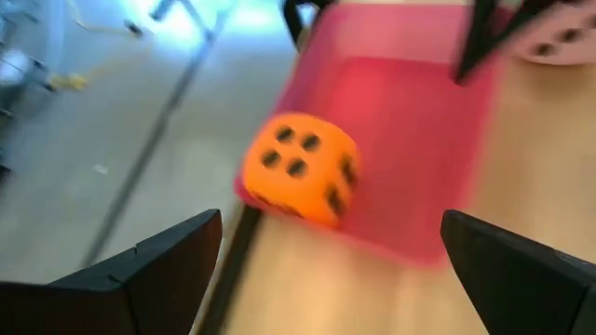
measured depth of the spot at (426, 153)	12.1in
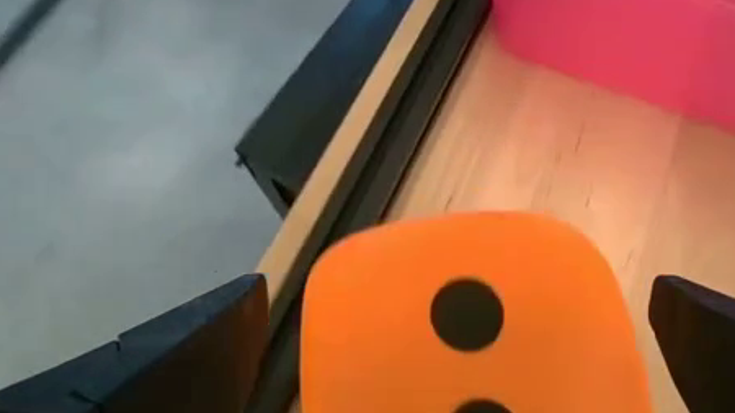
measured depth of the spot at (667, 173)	8.5in
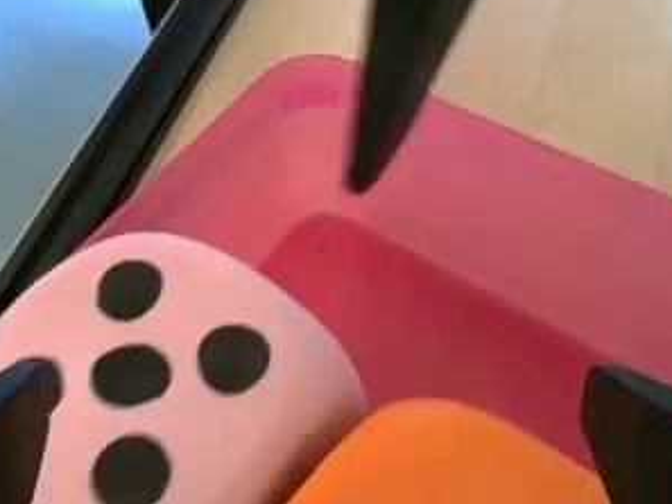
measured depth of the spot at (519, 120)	12.7in
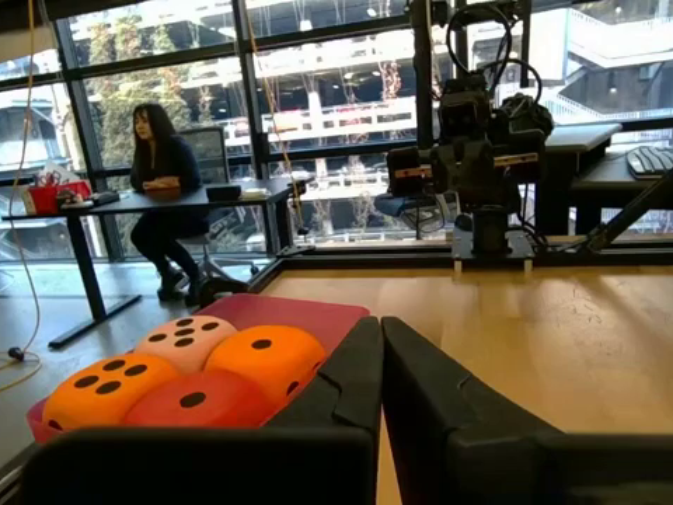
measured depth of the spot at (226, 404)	11.0in
